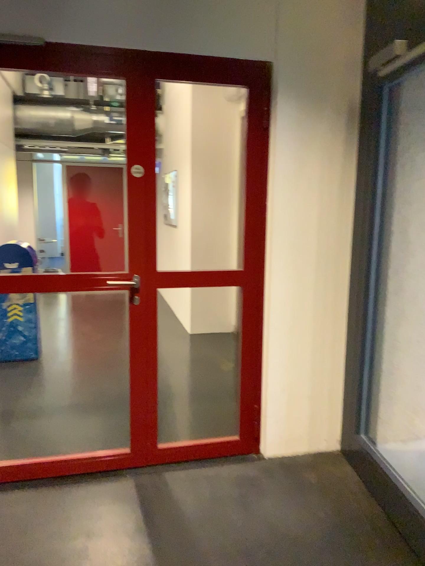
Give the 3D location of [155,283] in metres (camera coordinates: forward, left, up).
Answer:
(2.49, 0.31, -0.01)

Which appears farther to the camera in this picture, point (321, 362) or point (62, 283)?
point (321, 362)

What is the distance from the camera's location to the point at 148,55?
229 cm

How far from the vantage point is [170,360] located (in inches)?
156

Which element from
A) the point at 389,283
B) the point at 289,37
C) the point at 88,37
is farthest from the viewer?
the point at 389,283

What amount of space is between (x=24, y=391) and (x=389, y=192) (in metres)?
2.97

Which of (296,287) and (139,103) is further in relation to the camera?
(296,287)

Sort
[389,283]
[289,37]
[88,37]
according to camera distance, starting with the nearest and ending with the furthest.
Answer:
[88,37] → [289,37] → [389,283]

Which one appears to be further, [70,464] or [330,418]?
[330,418]

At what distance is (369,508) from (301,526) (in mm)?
384

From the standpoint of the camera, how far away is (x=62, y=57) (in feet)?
7.23

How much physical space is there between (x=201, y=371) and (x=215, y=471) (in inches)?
51.6

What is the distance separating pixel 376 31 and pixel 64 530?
2.70 m

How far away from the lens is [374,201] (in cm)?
241

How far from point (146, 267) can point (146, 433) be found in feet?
3.01

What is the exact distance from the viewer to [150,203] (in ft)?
7.87

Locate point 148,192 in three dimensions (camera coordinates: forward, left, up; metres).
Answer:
(2.38, 0.33, 0.45)

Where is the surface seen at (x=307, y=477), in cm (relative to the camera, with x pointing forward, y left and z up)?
(255, -51, -106)

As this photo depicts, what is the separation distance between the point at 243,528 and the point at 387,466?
749 mm

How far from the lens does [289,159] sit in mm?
2520

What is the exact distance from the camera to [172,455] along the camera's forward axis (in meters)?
2.64

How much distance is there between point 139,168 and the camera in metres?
2.36

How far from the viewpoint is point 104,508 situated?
2246 millimetres
